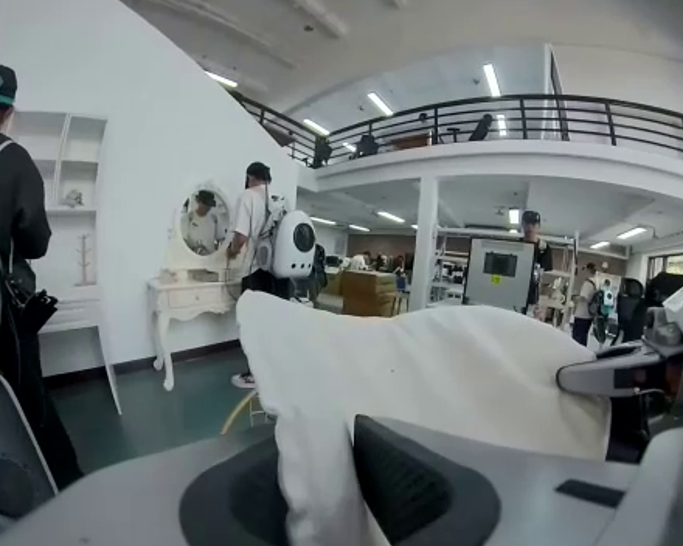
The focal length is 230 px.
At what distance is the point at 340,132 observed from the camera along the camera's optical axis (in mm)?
4534

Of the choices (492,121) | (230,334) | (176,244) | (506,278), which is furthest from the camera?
(492,121)

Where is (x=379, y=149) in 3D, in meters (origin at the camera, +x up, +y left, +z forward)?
(2.469, -0.760, 4.477)

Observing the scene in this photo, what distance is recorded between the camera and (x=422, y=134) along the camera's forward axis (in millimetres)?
3598

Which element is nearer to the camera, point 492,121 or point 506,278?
point 506,278

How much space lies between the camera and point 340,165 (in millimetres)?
4171

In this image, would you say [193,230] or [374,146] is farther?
[374,146]

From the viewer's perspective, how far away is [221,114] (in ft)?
6.04

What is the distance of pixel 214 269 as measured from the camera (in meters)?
1.76

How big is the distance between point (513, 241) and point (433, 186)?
2221 millimetres

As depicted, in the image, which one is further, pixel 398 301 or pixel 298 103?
pixel 298 103

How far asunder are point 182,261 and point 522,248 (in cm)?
242.9

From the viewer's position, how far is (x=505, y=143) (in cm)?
252.5

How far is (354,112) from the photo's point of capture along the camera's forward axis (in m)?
6.04

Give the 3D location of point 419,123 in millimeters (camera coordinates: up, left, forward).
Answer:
(2696, -1395, 3825)

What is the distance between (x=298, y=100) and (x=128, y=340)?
6.26 metres

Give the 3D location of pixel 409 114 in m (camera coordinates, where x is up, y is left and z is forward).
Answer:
(2.683, -1.130, 3.568)

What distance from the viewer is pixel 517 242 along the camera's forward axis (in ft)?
4.15

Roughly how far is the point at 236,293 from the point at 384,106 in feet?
19.95

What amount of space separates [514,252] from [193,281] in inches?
87.68

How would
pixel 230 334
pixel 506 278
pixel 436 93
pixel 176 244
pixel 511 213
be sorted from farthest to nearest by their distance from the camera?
pixel 436 93
pixel 511 213
pixel 230 334
pixel 176 244
pixel 506 278

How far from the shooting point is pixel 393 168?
11.787ft

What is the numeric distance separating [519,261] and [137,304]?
2692 millimetres
